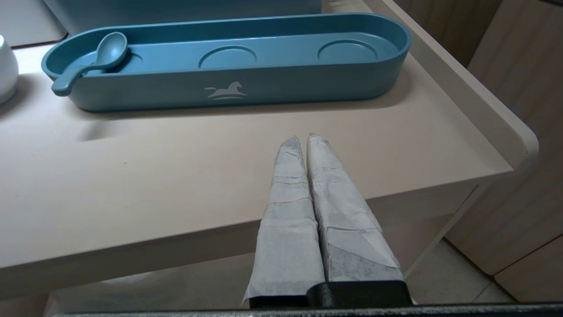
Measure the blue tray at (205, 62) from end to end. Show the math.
True size ≈ 38.4 cm
Edge pixels: (43, 70), (406, 53)
Apparent size = √((406 - 43)² + (70 - 53)²) = 363 px
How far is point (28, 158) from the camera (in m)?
0.29
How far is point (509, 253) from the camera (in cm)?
84.9
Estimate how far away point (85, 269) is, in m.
0.25
